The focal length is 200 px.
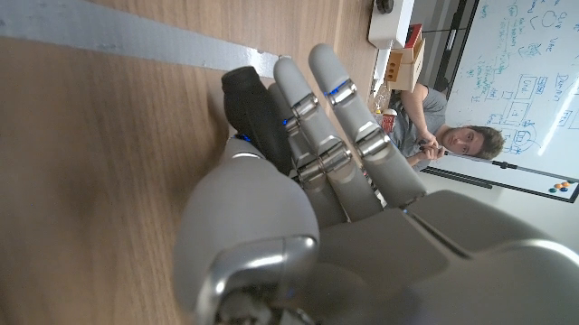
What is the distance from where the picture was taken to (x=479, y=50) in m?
1.333

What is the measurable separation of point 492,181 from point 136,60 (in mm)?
2050

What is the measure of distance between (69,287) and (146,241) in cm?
3.8

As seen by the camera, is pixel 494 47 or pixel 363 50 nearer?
pixel 363 50

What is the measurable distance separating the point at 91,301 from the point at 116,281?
1.3cm

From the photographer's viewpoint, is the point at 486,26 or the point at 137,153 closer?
the point at 137,153

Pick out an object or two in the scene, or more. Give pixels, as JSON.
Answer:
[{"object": "black blower", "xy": [252, 106]}]

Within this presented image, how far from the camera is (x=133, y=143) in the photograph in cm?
11.6

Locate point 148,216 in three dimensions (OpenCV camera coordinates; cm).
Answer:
(-9.4, 2.7, 13.2)

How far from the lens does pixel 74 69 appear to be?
9.2 cm

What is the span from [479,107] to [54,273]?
78.23 inches

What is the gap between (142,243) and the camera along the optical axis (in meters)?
0.134

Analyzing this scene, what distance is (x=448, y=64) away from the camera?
1.446 m

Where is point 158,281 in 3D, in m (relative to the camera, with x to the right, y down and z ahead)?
(-0.098, 0.075, 0.149)

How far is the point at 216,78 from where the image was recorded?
5.75 inches

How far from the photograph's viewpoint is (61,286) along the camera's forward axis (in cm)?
10.7

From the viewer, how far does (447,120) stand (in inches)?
59.86

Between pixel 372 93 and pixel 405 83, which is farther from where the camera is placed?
pixel 405 83
